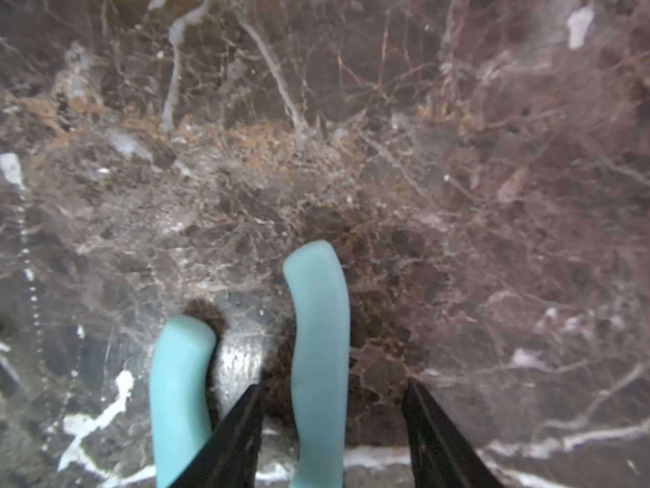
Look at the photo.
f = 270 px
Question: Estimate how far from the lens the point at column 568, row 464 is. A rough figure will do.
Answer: 98mm

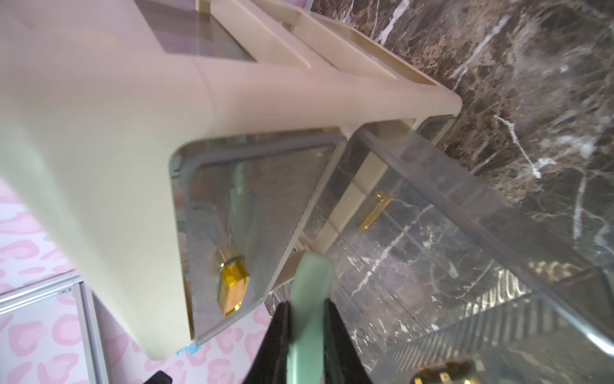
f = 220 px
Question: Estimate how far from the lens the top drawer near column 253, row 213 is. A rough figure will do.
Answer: 94mm

